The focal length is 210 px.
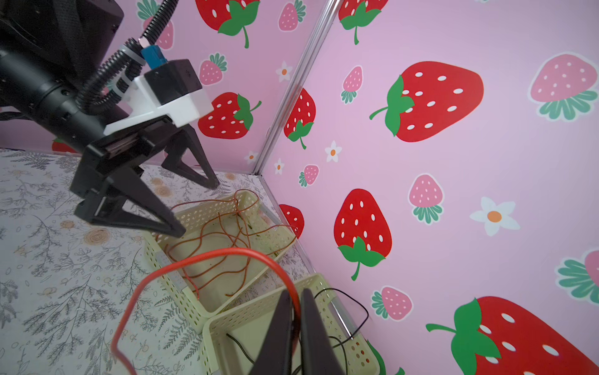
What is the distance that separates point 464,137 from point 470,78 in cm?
10.6

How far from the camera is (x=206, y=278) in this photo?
459mm

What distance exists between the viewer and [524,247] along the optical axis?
339 mm

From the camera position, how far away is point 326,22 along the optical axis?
66.9 cm

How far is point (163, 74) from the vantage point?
165 millimetres

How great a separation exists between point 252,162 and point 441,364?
0.799 metres

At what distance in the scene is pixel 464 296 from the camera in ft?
1.284

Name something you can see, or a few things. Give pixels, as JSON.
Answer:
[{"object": "red cable", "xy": [227, 252]}, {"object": "brown cables", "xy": [227, 233]}, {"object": "black cable", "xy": [367, 315]}]

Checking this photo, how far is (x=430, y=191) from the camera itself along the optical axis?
1.456 feet

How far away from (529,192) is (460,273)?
0.171m

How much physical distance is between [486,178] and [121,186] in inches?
20.89

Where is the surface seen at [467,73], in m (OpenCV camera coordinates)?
(0.336, -0.199, 0.411)

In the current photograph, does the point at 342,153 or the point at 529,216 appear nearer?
the point at 529,216

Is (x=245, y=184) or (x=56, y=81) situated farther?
(x=245, y=184)

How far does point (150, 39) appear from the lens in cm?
15.5

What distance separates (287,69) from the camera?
731 mm

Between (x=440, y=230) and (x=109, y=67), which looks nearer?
(x=109, y=67)

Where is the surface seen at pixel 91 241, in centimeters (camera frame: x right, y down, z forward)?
(-39.8, 10.8, 40.9)
